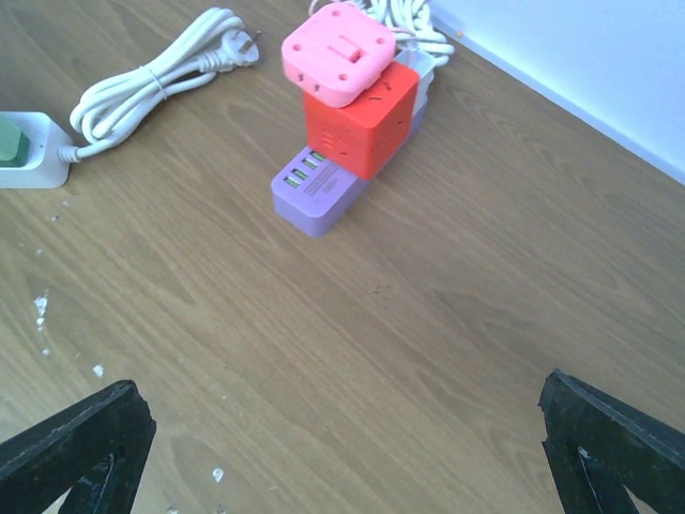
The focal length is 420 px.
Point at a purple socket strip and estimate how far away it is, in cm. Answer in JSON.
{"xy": [313, 190], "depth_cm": 30.9}
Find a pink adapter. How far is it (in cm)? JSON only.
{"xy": [336, 54], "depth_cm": 25.9}
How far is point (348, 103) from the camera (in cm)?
26.1
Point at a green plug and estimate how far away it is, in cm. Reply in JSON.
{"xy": [15, 144], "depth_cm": 29.8}
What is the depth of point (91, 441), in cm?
7.5
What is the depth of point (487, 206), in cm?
35.1
